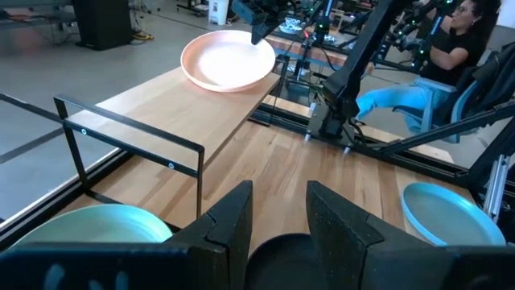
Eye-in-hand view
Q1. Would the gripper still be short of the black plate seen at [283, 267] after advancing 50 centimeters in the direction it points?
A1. No

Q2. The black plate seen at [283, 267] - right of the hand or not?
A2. Yes

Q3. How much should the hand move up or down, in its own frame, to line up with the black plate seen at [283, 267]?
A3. Down by 23.8 centimeters

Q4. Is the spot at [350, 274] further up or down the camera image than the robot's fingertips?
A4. Down

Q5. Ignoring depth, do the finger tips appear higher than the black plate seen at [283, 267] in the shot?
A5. Yes

